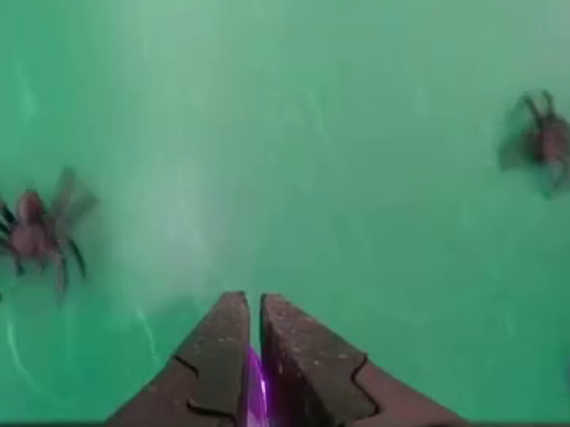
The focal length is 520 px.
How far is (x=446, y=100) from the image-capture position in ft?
0.55

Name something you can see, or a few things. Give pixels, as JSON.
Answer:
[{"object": "purple trinket", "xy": [256, 399]}]

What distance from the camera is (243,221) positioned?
5.41 inches

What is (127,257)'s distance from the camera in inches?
4.89

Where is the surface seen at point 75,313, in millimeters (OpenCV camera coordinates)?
(-50, 24, 118)

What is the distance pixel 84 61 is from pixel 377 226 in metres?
0.09

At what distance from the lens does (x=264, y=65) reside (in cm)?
14.6

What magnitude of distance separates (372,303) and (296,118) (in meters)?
0.06

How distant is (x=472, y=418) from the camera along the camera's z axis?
157mm

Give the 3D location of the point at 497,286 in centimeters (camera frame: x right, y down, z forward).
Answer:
(6.4, 2.2, 16.6)

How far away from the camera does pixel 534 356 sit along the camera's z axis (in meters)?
0.17

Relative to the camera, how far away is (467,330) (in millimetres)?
160

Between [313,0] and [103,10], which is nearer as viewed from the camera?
[103,10]

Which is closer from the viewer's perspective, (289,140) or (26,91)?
(26,91)

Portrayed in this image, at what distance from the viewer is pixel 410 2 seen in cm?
16.8

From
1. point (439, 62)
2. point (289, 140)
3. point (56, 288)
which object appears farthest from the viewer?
point (439, 62)

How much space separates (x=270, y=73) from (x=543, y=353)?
11.9 cm

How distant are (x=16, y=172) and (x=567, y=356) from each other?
17.1 centimetres
